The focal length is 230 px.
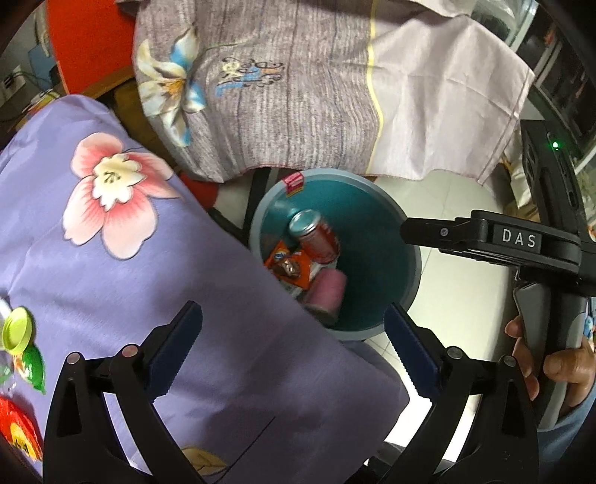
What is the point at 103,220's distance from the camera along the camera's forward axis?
0.158 m

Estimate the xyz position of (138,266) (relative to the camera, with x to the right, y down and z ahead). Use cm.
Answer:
(-12.3, 2.0, 15.4)

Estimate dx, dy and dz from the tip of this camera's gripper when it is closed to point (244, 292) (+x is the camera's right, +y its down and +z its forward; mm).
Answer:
(-35, 3, 34)

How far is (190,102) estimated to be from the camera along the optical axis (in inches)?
15.18

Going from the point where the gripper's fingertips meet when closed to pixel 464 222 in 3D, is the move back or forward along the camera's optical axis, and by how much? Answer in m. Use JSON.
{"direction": "back", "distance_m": 0.031}

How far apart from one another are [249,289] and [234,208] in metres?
0.628

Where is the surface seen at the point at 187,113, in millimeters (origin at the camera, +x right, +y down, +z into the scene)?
(-220, -272, 394)

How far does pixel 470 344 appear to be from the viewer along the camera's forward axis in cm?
67.5

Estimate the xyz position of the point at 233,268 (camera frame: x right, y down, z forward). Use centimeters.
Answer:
(-4.5, 2.1, 17.3)

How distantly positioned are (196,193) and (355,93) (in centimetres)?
52.5

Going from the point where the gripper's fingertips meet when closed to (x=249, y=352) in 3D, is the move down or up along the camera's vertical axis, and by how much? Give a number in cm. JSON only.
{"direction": "down", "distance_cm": 4.3}

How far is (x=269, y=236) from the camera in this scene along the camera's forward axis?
33.5 centimetres

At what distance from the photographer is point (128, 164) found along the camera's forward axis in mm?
174

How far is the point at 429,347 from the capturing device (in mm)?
69

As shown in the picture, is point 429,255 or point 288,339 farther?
point 429,255

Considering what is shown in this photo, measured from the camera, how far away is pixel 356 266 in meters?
0.421

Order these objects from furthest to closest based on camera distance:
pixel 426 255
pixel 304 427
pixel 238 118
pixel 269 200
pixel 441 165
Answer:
pixel 426 255
pixel 441 165
pixel 238 118
pixel 269 200
pixel 304 427

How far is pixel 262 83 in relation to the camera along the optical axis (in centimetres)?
31.3

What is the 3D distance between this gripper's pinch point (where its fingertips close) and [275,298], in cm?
4.5

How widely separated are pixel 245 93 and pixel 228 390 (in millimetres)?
387

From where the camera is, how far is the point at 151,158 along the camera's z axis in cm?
21.7

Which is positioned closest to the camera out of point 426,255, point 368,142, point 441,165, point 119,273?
point 119,273

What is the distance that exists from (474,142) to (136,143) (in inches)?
26.68

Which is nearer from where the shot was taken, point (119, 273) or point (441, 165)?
point (119, 273)

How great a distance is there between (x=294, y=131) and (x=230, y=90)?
0.467 feet

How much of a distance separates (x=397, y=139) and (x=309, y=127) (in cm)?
21.8

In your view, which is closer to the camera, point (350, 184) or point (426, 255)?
point (350, 184)
